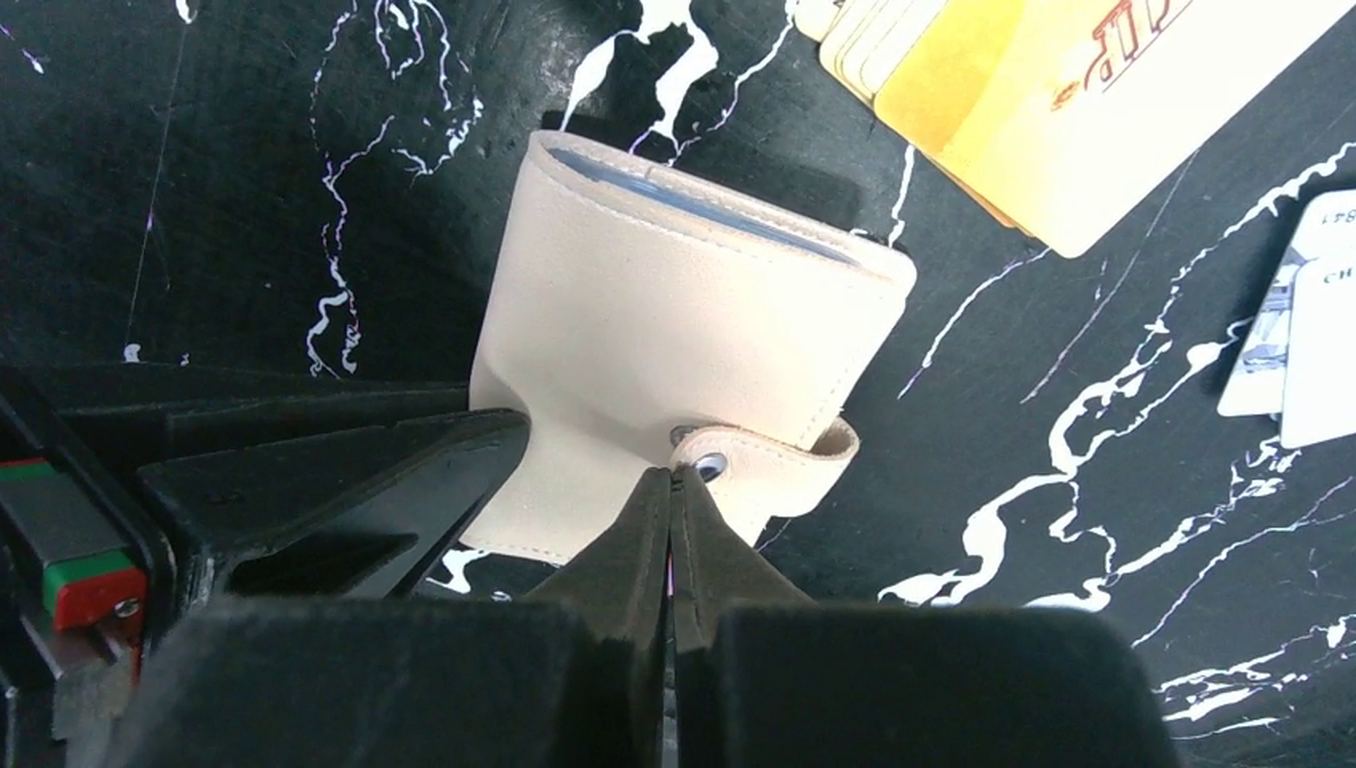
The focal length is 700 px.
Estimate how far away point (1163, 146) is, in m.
0.12
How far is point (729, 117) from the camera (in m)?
0.13
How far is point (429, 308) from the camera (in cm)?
15.2
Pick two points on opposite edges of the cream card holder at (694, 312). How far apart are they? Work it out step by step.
True size ≈ 8.7 cm
Edges: (483, 327), (854, 451)
Size in pixels = √((854 - 483)² + (451 - 327)²) = 391 px
